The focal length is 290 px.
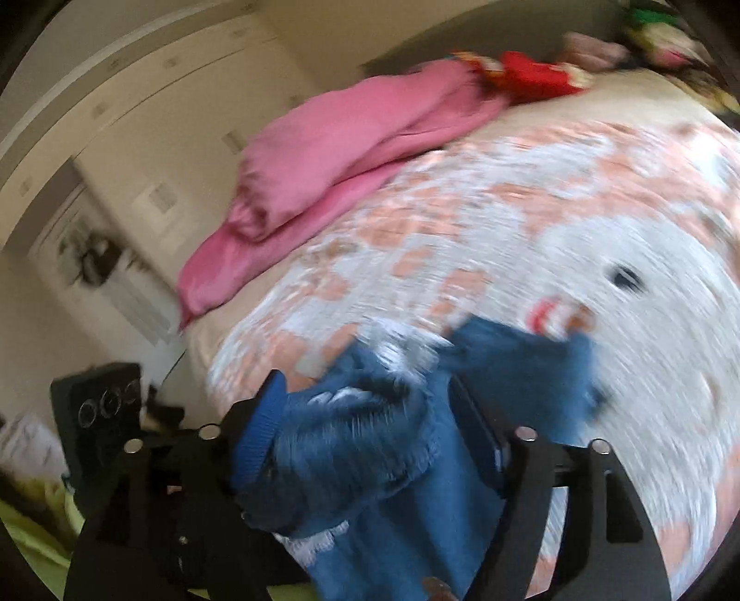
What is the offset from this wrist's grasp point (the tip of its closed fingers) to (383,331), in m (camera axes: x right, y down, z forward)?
(0.011, -0.016, 0.082)

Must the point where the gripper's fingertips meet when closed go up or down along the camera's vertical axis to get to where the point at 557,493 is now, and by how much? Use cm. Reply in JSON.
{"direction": "down", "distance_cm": 6.3}

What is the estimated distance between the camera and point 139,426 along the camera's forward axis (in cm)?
16.7

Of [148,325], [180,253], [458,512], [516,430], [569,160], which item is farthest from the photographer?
[148,325]

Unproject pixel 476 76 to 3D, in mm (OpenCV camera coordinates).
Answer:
(425, -888, 781)

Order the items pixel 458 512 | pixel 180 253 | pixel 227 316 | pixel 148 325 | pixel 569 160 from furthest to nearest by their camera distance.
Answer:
pixel 148 325, pixel 180 253, pixel 227 316, pixel 569 160, pixel 458 512

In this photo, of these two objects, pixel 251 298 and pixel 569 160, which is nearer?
pixel 569 160

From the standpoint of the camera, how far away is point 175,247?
187.8cm

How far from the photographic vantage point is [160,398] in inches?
84.77

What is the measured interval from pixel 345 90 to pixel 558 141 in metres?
0.497

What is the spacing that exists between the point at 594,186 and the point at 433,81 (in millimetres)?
697

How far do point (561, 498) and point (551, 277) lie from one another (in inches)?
6.83

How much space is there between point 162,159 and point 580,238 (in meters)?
2.569

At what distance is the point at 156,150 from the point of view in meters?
1.559

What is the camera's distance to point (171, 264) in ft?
6.173

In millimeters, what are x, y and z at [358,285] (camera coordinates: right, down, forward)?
(-11, -25, 374)

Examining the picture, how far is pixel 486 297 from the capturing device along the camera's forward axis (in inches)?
9.22

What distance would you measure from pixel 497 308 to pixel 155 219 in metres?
2.420

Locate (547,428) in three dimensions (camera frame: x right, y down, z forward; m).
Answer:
(0.094, 0.064, 0.116)

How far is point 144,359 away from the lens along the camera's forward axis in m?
2.202

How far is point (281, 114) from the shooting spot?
7.035ft

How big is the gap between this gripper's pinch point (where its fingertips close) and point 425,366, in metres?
0.067

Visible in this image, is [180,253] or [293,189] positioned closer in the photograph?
[293,189]

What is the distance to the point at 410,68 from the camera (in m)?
1.622

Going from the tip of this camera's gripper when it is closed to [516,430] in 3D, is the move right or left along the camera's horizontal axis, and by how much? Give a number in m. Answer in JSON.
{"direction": "right", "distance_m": 0.045}

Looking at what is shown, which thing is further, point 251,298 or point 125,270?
point 125,270

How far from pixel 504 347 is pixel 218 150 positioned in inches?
100.53
